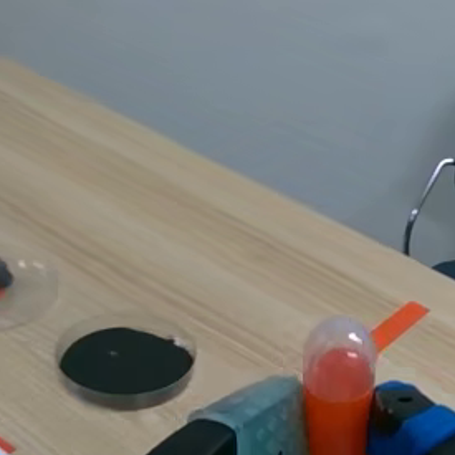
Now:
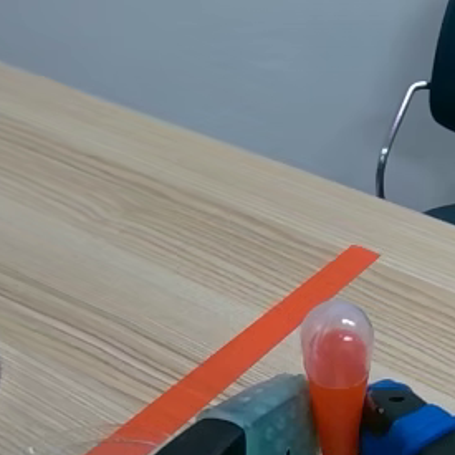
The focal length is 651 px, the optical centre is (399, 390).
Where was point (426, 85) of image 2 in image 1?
[453, 162]
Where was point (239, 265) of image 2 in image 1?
[335, 307]
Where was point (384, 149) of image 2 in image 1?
[414, 211]
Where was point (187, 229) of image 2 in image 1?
[298, 277]
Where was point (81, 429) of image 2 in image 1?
hidden
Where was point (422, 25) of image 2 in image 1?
out of view
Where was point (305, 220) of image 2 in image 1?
[377, 279]
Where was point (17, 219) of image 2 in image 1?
[182, 257]
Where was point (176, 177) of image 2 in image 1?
[285, 236]
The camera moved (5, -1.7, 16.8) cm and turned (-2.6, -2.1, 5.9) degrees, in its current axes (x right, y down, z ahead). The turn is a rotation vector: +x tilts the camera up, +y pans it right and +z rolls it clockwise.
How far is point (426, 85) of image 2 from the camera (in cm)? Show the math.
Match in image 1: (453, 162)
Lens distortion: small
Without the rotation = (453, 162) rotated by (2.6, 2.1, -5.9) degrees = (452, 122)
Shift in y = 122 - 85 = 37 px
Pixels from centre = 122 - 390 = -268 px
Depth = (focal length · move down - pixels from centre · move ahead) / shift = (651 · (-1.7) - (-268) · 16.8) / 37 = (-1106.7 - (-4502.4)) / 37 = 3395.7 / 37 = 91.8 cm
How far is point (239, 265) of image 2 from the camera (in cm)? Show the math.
Match in image 1: (335, 307)
Lens distortion: small
Without the rotation = (335, 307) rotated by (2.6, 2.1, -5.9) degrees = (349, 283)
Shift in x = 349 - 239 = 110 px
Pixels from centre = 349 - 399 = -50 px
Depth = (focal length · move right - pixels from centre · move ahead) / shift = (651 · 5 - (-50) · 16.8) / 110 = (3255 - (-840)) / 110 = 4095 / 110 = 37.2 cm
